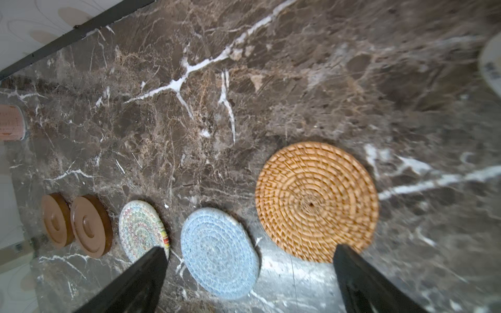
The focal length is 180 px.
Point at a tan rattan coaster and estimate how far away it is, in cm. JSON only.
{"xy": [317, 204], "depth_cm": 16.1}
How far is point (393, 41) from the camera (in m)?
0.13
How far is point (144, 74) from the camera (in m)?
0.23
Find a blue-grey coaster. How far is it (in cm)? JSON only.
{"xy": [220, 256], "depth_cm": 20.8}
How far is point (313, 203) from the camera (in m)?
0.16
